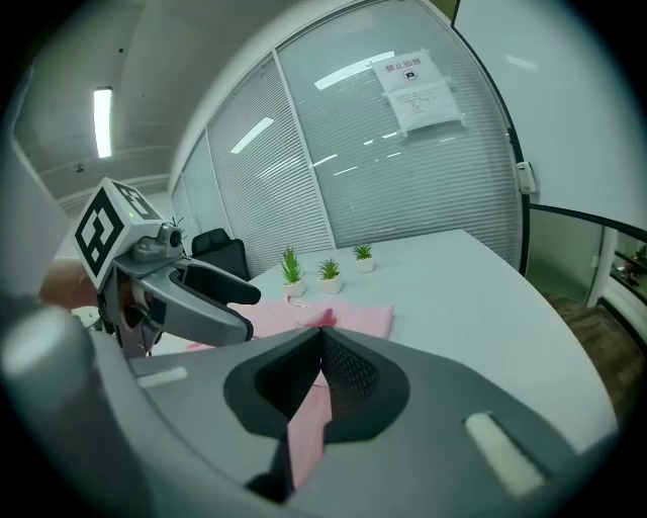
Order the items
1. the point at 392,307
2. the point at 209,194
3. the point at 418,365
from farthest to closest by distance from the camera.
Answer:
the point at 209,194
the point at 392,307
the point at 418,365

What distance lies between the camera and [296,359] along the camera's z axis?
71mm

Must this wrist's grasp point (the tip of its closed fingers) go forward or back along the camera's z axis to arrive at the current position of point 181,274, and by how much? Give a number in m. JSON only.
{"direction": "forward", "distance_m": 0.023}

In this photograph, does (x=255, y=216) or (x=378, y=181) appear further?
(x=255, y=216)

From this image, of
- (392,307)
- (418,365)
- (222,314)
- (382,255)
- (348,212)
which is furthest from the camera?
(348,212)

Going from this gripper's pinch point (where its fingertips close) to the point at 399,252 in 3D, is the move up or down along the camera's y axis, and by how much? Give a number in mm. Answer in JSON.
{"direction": "up", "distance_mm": 58}

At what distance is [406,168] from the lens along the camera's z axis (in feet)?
2.10

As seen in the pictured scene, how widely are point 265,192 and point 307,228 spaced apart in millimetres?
451

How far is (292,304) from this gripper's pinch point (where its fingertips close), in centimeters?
32.1

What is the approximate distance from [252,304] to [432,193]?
84.2 cm

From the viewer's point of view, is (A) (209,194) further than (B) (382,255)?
Yes

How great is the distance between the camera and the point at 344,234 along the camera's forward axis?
91.5cm

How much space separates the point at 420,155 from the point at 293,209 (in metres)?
0.81

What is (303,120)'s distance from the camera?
2.515 ft

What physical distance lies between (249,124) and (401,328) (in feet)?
5.03

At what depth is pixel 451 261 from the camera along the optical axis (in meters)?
0.35

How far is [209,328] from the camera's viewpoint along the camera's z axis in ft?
0.28

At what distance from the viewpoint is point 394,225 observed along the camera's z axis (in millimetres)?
763

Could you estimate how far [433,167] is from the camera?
581mm

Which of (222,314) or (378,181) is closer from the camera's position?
(222,314)

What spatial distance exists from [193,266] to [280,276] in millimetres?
553

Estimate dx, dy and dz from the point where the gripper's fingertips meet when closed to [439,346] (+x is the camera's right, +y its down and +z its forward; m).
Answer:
(0.164, 0.073, 0.053)

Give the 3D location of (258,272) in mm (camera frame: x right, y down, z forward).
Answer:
(-660, 191, 1471)

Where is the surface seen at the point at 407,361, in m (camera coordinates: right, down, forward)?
(0.037, 0.047, 0.054)

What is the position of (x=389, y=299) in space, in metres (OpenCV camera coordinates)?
(0.139, 0.097, 0.300)

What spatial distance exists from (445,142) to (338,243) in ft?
2.63

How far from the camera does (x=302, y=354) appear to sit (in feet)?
0.25
